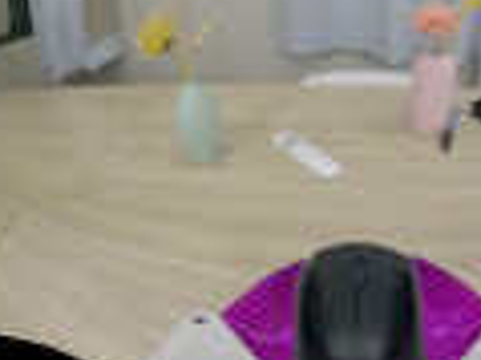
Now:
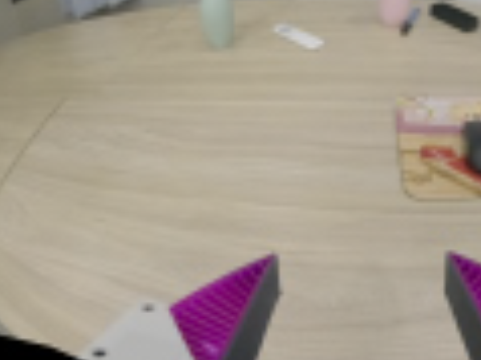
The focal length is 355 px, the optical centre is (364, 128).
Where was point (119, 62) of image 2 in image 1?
[82, 165]
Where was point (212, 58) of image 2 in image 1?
[192, 182]
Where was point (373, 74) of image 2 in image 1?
[415, 224]
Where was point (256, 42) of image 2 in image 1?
[251, 159]
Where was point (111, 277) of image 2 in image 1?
out of view
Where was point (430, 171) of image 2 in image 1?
out of view
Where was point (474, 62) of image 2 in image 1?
out of view
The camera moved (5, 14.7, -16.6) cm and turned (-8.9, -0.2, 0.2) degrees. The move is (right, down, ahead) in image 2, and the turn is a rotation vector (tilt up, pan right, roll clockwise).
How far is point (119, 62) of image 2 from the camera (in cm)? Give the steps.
Match in image 1: (82, 165)
Lens distortion: too large to triangulate
Estimated depth ≈ 66.5 cm
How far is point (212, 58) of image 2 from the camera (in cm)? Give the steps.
Match in image 1: (192, 182)
Lens distortion: too large to triangulate
Estimated depth ≈ 65.9 cm
